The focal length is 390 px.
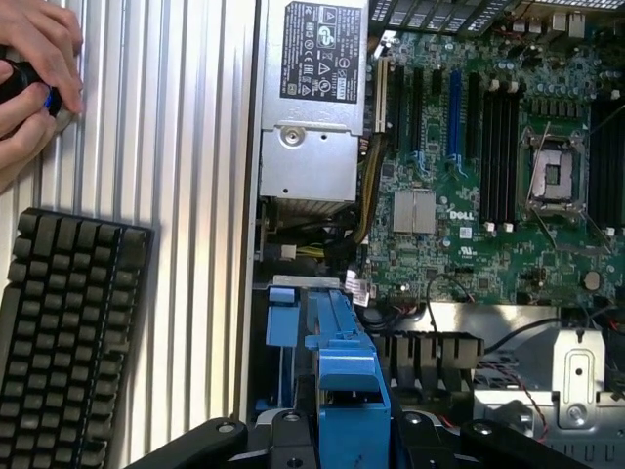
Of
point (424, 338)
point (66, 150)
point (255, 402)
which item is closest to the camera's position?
point (255, 402)

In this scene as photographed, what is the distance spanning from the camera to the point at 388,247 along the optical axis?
0.396 meters

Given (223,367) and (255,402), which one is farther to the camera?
(223,367)

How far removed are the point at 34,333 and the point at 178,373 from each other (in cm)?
13.9

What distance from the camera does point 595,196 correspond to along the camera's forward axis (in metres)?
0.411

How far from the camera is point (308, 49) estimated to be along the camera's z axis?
24.6cm

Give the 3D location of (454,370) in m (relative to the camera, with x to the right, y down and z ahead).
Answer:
(0.121, 0.112, 0.324)

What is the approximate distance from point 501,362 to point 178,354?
0.342m

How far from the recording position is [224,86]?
407 mm

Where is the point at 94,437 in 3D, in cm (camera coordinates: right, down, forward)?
(-20.8, 19.0, 36.4)

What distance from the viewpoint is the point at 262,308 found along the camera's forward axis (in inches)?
10.35

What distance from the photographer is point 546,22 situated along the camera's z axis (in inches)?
15.58

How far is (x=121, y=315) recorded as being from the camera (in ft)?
1.190

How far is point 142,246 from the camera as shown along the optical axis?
0.375 meters

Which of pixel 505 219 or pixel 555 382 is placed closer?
pixel 555 382

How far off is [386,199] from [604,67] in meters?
0.287

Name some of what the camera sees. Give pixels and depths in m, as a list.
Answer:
- blue carrier (347,391): 0.107 m
- keyboard (68,332): 0.359 m

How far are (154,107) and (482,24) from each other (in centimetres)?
34.9
